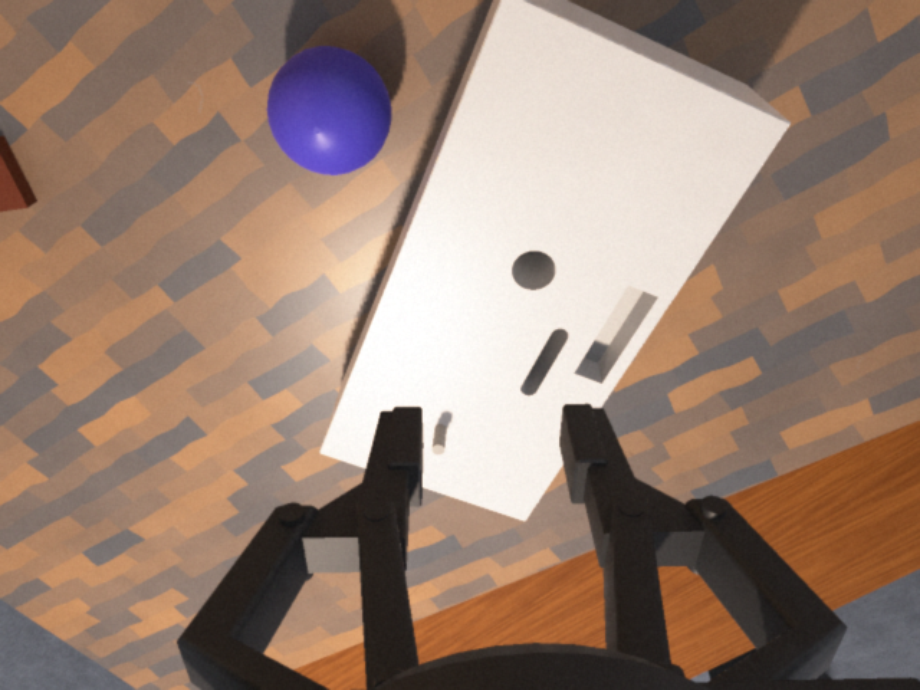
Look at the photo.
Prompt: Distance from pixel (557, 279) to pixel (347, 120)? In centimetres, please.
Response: about 9 cm

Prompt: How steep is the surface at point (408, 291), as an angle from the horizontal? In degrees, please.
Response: about 0°

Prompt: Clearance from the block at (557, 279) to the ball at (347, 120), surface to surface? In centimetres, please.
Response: about 2 cm

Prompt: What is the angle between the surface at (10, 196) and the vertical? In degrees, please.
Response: about 89°

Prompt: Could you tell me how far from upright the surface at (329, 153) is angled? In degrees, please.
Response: about 65°

